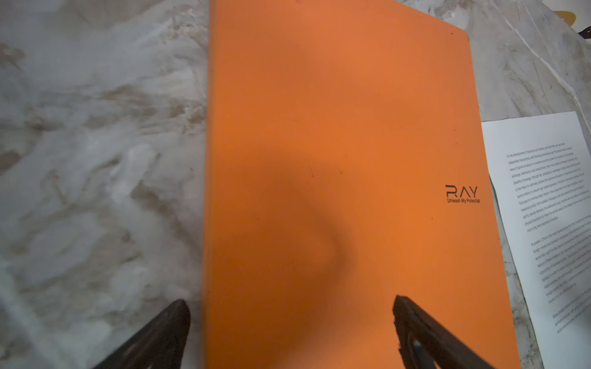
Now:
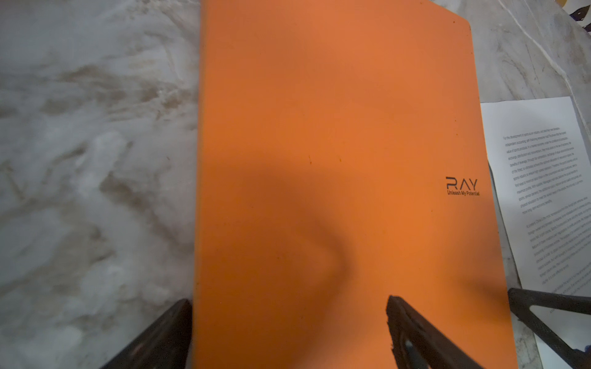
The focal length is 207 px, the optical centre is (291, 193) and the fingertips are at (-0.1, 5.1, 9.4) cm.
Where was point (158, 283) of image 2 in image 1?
[178, 283]
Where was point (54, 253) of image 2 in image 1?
[90, 253]
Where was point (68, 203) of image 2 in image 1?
[103, 208]
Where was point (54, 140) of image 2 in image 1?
[94, 151]
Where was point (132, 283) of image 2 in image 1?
[156, 283]
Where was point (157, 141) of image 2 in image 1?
[182, 153]
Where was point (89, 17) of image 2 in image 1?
[128, 43]
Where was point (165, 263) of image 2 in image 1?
[186, 266]
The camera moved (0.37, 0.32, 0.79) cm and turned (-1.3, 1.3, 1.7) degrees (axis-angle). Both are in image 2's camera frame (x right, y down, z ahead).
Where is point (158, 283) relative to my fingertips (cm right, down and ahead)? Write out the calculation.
Same point in image 1: (178, 283)
Lens distortion: small
With the camera's turn undone = (178, 283) rotated by (1.3, -1.3, -1.7) degrees = (176, 282)
Disparity in x = 176 - 158 = 18 px
Pixels from centre = 176 - 291 = -115 px
Depth = (focal length · move right - pixels from centre · move ahead) / disparity = (207 · 0.37 - (-115) · 0.79) / 18 = (76.59 - (-90.85)) / 18 = 167.44 / 18 = 9.3 cm
Right of the camera ≈ -6.1 cm
Down from the camera ≈ 3.8 cm
Offset = (right, down, depth) - fingertips = (-6.1, 3.8, 9.3) - (-0.1, 5.1, 9.4) = (-6.0, -1.3, -0.1) cm
Between the fingers? no
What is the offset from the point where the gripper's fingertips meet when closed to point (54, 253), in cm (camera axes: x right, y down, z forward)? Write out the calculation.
Same point in image 1: (90, 253)
Lens distortion: small
With the camera's turn undone = (90, 253) rotated by (1.3, -1.3, -1.7) degrees = (84, 255)
Disparity in x = 84 - 54 = 30 px
Pixels from centre = 84 - 291 = -207 px
Depth = (focal length · move right - pixels from centre · move ahead) / disparity = (207 · 0.37 - (-207) · 0.79) / 30 = (76.59 - (-163.53)) / 30 = 240.12 / 30 = 8.0 cm
Right of the camera ≈ -9.3 cm
Down from the camera ≈ 2.1 cm
Offset = (right, down, depth) - fingertips = (-9.3, 2.1, 8.0) - (-0.1, 5.1, 9.4) = (-9.2, -3.0, -1.4) cm
Between the fingers? no
